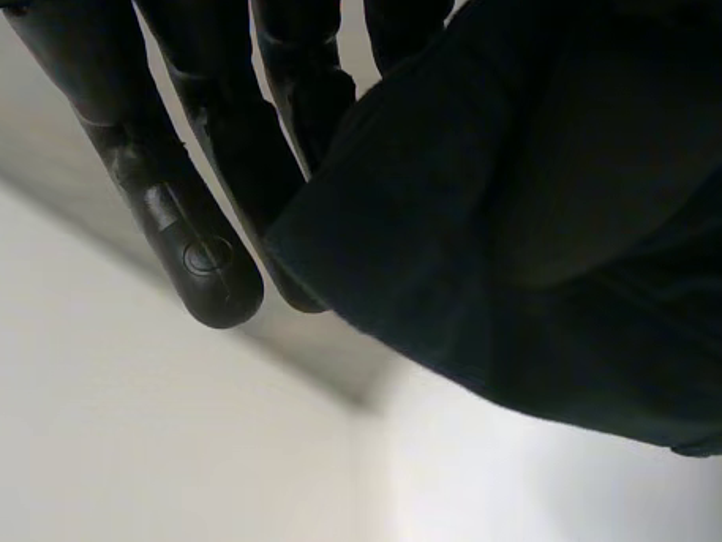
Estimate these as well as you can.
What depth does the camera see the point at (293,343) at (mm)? It's 742 millimeters away.
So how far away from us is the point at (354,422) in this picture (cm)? 71.2 centimeters from the camera.
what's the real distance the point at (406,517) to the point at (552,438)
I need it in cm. Looks like 18.6 centimeters.
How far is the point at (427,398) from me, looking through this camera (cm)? It's about 67.2 centimeters away.
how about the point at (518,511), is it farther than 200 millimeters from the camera yes
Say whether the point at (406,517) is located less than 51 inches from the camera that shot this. yes
